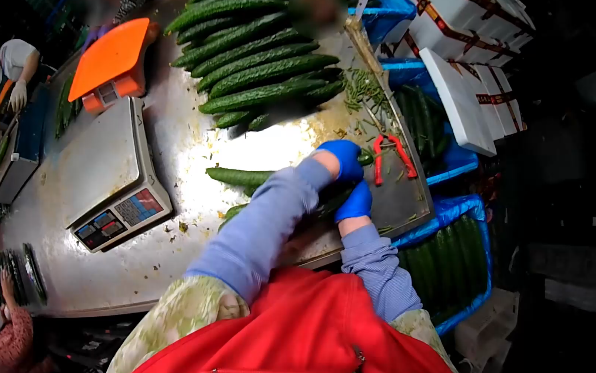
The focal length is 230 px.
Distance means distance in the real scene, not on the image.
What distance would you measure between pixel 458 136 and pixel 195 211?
0.771 m

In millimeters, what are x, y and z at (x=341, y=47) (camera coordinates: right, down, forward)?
(125, -396, 551)

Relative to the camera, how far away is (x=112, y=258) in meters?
0.457

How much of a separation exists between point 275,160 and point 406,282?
1.198 feet

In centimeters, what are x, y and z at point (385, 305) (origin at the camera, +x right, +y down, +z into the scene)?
(13.7, 18.1, 29.6)

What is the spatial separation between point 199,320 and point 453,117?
0.787 m

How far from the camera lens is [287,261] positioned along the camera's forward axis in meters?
0.478

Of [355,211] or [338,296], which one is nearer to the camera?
[338,296]

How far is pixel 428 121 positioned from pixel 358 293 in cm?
66.8

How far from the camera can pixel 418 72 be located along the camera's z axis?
71.8 centimetres

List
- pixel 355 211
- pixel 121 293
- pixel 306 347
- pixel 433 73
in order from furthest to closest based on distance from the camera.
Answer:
pixel 433 73 > pixel 121 293 > pixel 355 211 > pixel 306 347

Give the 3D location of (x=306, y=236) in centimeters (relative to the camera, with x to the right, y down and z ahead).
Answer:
(2.0, 11.1, 50.3)

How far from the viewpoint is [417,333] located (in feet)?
0.759

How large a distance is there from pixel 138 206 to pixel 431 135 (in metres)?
0.871

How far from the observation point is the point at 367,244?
34.9cm

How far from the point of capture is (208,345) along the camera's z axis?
0.133 m

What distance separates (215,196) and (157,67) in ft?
1.465

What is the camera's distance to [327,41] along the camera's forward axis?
0.540m

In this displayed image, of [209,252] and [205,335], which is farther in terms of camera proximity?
[209,252]

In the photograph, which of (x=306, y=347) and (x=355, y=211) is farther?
(x=355, y=211)

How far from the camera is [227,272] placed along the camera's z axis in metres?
0.239

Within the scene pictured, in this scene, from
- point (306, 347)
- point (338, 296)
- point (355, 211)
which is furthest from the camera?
point (355, 211)

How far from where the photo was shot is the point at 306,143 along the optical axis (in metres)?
0.507
